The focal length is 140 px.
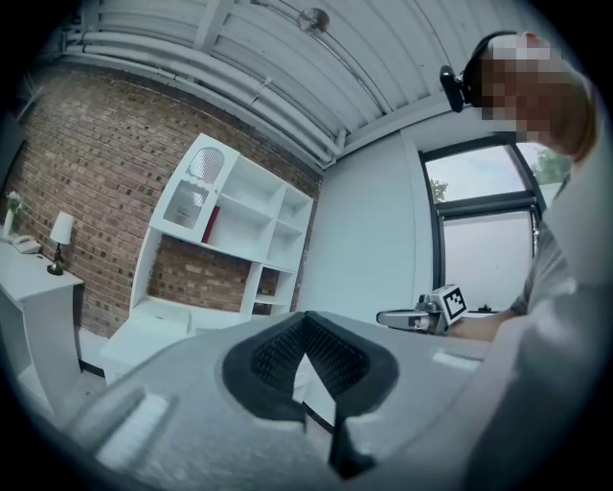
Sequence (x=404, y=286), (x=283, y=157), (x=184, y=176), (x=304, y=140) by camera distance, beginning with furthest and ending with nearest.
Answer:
(x=283, y=157) > (x=304, y=140) > (x=404, y=286) > (x=184, y=176)

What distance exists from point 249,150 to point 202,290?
1294mm

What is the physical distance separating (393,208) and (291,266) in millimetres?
905

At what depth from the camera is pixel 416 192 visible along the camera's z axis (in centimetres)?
86.2

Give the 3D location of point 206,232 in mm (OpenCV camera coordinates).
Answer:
(-604, -72, 769)

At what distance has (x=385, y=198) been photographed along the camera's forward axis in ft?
3.499

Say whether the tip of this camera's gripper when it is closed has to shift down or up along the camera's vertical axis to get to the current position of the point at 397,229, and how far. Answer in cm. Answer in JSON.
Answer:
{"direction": "up", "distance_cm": 15.9}

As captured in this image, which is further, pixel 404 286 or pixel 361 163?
pixel 361 163

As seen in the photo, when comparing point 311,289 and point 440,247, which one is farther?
point 311,289

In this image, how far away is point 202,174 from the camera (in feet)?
2.258

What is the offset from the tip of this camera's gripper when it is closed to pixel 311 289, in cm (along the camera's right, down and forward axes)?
(4.1, 37.9, 125.0)

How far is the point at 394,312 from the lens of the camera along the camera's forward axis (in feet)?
0.836

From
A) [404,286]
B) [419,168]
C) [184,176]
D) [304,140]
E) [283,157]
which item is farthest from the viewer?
[283,157]

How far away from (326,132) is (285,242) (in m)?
1.426

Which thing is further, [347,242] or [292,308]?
[292,308]

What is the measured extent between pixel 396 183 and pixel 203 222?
54.80 inches

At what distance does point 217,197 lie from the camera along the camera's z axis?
0.745 meters

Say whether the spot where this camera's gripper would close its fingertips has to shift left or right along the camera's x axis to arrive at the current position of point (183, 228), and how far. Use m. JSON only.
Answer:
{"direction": "left", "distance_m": 0.657}

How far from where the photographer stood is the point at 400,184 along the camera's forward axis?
987mm

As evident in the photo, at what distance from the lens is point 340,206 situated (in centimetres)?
143.1

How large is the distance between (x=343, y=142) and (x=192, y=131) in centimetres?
149.6

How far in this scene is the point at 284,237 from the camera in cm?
130.5

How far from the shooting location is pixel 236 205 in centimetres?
89.3

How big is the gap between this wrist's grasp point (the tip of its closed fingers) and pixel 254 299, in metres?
0.902

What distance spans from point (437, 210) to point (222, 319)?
6.068 feet

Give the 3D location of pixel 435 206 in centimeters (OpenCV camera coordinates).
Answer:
(102.2, -30.1, 90.6)

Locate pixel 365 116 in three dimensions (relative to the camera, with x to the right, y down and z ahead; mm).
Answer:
(634, -1386, 1195)
